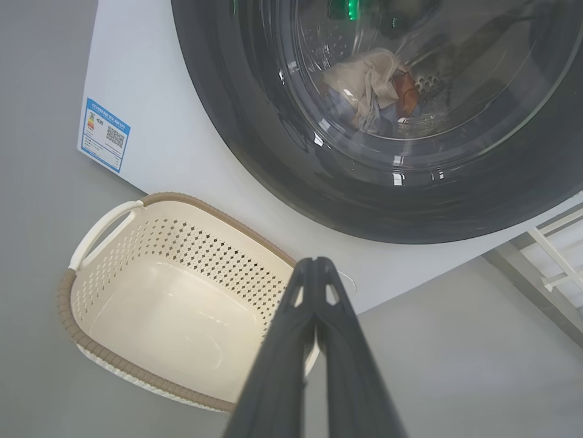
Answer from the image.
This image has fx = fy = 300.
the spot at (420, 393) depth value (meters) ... 0.627
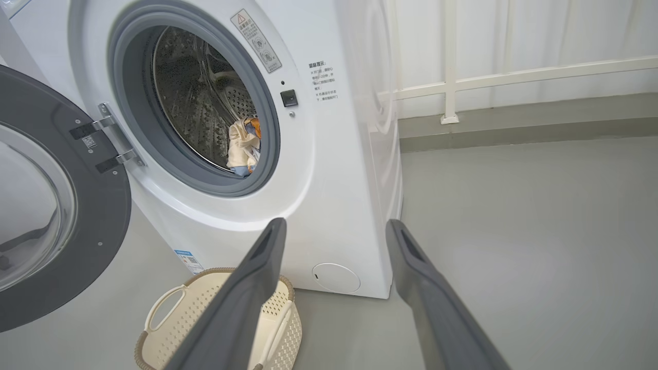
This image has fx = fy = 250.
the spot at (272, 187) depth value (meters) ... 0.459
